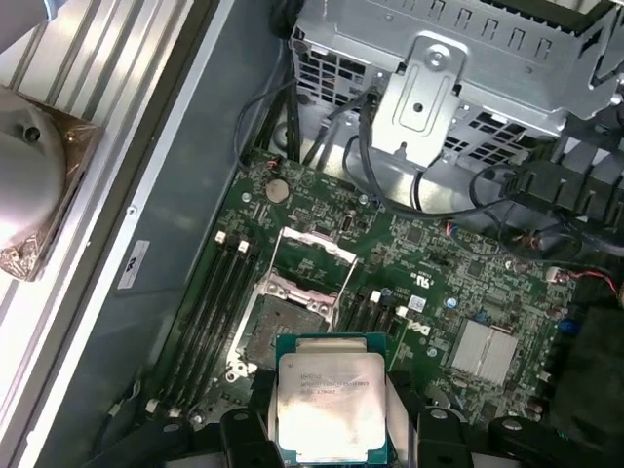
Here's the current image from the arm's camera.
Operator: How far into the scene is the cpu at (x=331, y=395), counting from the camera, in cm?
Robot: 15.2 centimeters
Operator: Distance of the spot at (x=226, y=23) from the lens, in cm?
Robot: 19.5 centimeters
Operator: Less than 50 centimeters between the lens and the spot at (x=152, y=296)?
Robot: yes
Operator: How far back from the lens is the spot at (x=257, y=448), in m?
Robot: 0.094 meters
